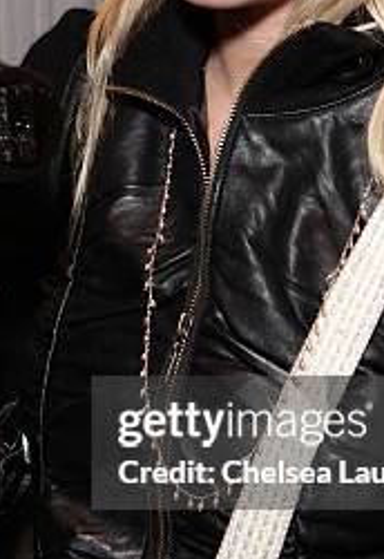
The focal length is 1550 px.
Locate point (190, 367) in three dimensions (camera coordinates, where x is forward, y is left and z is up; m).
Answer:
(1.02, 0.00, -0.06)

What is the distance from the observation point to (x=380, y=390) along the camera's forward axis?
37.7 inches

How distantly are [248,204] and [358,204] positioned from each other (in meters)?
0.07

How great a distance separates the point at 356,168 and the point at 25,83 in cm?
22

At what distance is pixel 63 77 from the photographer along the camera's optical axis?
1191 millimetres

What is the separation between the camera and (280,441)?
0.93 metres

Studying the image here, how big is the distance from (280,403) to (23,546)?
1.01 ft

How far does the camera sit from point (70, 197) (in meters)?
1.16

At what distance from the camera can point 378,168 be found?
95cm

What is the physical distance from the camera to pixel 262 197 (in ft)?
3.28

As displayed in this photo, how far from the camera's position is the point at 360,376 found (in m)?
0.96

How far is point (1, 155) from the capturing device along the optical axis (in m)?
0.90

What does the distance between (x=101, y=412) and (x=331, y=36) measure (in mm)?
310

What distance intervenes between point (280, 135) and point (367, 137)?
57 millimetres

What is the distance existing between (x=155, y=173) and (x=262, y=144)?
0.11 metres

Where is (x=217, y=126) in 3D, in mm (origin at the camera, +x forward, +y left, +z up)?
(1080, -18, 107)

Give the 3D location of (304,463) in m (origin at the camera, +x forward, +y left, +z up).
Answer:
(0.93, -0.07, -0.11)

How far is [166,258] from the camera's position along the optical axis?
1.06 meters
